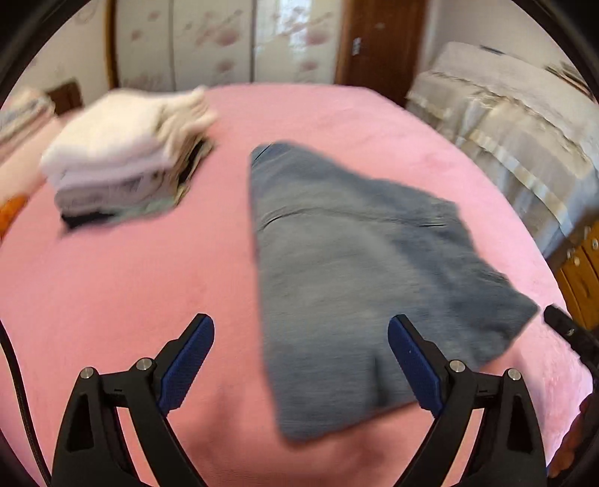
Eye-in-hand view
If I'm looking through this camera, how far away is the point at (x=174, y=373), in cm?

Looks like 6.5 cm.

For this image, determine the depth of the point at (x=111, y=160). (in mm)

218 mm from the camera.

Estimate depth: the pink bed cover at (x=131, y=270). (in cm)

About 23.2 cm.

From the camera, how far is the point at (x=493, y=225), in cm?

Looks like 33.6 cm.

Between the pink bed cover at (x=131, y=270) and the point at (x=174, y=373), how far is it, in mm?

About 234 mm.

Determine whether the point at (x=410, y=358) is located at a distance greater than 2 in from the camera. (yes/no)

yes

